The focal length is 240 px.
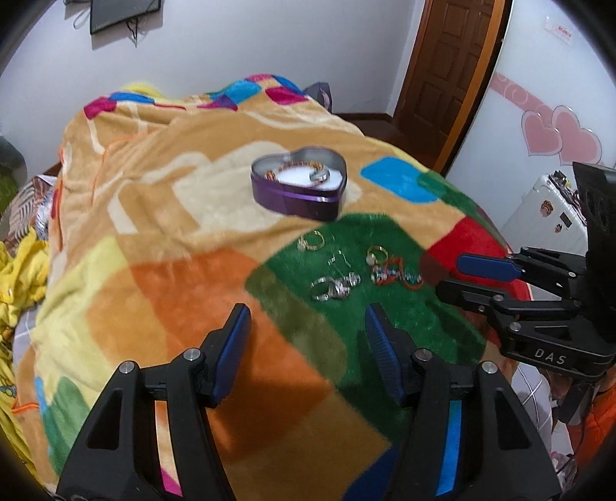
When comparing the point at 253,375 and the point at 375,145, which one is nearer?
the point at 253,375

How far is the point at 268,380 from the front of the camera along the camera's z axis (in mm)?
111

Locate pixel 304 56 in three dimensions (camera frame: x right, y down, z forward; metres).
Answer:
(-0.026, -1.269, 1.188)

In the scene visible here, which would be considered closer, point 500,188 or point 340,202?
point 340,202

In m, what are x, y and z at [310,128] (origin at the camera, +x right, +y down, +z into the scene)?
(0.002, -0.192, 0.346)

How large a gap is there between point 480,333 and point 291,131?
348 millimetres

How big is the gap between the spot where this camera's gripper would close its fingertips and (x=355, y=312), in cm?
4.6

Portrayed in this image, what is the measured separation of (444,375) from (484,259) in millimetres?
133

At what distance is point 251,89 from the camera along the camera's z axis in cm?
60.0

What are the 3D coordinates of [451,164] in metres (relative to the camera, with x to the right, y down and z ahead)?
(0.767, -0.451, 1.048)

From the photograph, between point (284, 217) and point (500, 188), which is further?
point (500, 188)

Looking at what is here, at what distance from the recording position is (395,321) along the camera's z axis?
0.510ft

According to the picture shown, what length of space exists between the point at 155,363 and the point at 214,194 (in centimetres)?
18.1

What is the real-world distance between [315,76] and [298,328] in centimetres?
175.5

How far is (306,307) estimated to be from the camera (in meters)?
0.161

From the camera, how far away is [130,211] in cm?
19.2

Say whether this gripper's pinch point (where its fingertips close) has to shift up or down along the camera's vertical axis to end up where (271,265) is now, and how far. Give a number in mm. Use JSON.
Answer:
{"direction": "up", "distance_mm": 22}

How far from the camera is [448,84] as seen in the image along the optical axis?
1.253m

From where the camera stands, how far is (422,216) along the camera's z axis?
0.229 meters

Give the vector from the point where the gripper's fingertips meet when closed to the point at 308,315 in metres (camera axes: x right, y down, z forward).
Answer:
(0.000, 0.010, 0.026)

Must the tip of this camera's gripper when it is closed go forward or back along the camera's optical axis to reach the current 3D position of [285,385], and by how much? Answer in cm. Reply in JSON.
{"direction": "back", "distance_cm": 1.8}

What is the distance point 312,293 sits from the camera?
17.0cm

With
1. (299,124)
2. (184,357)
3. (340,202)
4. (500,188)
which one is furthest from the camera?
(500,188)

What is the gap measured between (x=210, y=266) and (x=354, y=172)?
0.205 m

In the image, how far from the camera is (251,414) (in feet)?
0.313

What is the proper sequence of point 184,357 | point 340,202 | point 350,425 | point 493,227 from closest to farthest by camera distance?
1. point 184,357
2. point 350,425
3. point 340,202
4. point 493,227

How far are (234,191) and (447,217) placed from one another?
23.6 centimetres
